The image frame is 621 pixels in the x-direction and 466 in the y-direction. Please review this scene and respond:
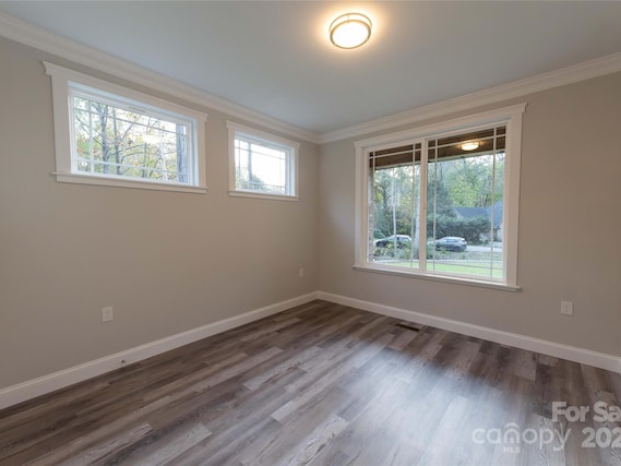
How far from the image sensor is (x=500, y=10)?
1687mm

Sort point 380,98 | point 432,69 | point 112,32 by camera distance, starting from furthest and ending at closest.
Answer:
point 380,98, point 432,69, point 112,32

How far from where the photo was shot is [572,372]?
7.28ft

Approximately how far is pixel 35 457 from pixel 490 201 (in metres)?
3.92

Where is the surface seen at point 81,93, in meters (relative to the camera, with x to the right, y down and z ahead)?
(-1.80, -1.10, 2.22)

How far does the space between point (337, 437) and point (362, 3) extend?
2.58 metres

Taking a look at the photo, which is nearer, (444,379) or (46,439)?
(46,439)

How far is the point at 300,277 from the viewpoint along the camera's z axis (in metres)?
4.10

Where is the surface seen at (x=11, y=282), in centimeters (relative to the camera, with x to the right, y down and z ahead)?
(-201, 33, 191)

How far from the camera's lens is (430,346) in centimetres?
273

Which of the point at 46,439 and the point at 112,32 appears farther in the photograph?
the point at 112,32

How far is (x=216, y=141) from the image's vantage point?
3.00 meters

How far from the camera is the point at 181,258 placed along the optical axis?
2.76 m

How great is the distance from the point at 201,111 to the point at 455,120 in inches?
106

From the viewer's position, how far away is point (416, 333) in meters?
3.04

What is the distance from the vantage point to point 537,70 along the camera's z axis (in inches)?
92.2

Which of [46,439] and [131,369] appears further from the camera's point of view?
[131,369]

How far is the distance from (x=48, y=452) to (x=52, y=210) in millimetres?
1521

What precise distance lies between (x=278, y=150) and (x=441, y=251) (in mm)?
2465

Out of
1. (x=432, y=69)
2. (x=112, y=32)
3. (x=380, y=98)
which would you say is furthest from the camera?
(x=380, y=98)

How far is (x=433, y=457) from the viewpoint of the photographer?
1.47 metres

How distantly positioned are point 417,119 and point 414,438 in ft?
10.1

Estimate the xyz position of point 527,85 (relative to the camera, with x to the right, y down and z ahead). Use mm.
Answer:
(1997, -1353, 2514)
